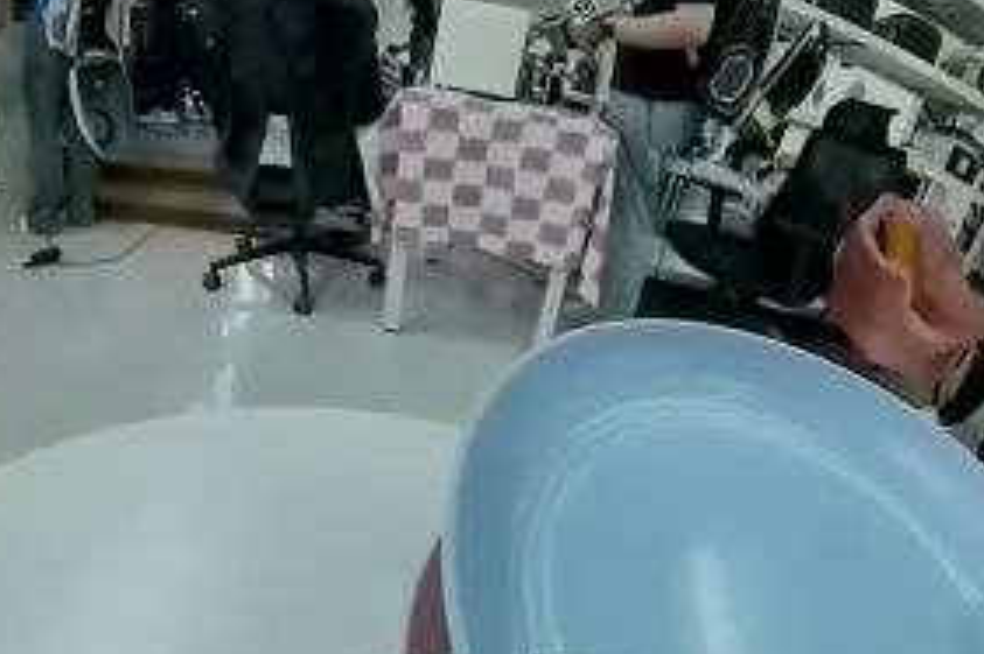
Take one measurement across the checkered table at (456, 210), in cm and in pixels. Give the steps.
Actual size ~ 67.5 cm
Opposite edges: (373, 207), (607, 218)
Size in pixels = sqrt((607 - 373)**2 + (218 - 207)**2) = 234 px
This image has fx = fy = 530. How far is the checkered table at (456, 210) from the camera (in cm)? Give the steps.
Distance from the camera = focal length * actual size / size in pixels = 530 * 67.5 / 234 = 152.9 cm
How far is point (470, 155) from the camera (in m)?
1.39
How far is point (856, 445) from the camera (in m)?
0.18
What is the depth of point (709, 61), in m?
1.29
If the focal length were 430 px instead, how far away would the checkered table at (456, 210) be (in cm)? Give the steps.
Distance from the camera = focal length * actual size / size in pixels = 430 * 67.5 / 234 = 124.0 cm
